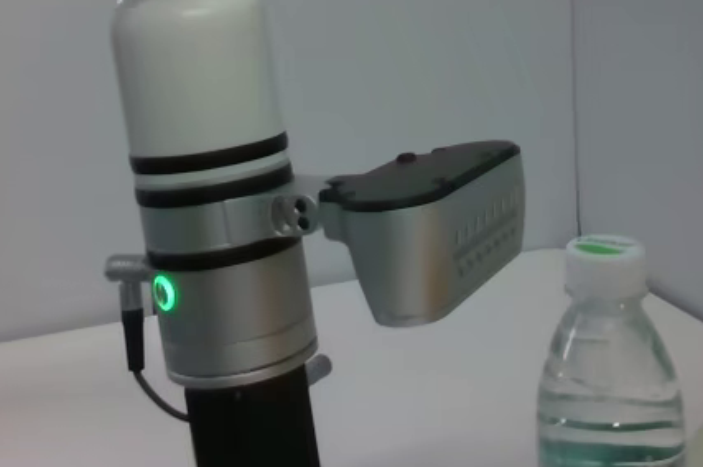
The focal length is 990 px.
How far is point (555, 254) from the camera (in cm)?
92.7
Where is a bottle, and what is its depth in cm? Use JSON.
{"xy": [609, 426], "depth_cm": 39.2}
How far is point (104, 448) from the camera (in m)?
0.625
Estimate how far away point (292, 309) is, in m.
0.367
